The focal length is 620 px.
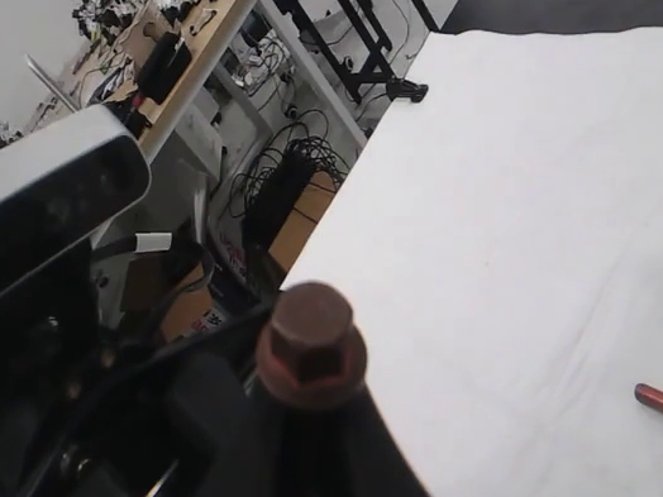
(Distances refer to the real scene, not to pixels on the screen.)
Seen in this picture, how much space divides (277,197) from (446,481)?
864 mm

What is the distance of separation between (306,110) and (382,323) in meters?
1.013

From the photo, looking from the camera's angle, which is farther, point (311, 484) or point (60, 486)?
point (60, 486)

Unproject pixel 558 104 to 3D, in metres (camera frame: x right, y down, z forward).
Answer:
(0.192, -0.123, 0.534)

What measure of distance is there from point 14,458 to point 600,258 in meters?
0.384

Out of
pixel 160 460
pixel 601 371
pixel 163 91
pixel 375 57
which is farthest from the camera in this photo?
pixel 375 57

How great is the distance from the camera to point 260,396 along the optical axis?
9.2cm

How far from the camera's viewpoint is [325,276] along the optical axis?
0.632 metres

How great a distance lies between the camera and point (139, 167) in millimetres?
183

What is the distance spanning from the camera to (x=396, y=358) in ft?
1.678

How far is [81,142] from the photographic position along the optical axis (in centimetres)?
17.0

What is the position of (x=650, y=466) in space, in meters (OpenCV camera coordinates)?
(0.171, 0.117, 0.345)

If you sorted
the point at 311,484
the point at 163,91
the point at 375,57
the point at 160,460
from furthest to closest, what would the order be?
the point at 375,57 > the point at 163,91 > the point at 160,460 > the point at 311,484

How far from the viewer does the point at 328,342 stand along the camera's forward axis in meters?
0.086

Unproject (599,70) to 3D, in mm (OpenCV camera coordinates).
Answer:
(221, -148, 522)

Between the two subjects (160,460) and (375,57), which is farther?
(375,57)

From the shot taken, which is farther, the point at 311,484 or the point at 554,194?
the point at 554,194

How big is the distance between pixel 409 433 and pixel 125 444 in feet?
1.132

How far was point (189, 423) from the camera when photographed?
0.482 ft

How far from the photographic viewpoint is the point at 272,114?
1556 millimetres

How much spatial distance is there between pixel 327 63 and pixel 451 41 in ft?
3.426

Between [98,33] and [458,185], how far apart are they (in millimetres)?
1245

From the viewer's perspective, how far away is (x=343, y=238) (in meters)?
0.642
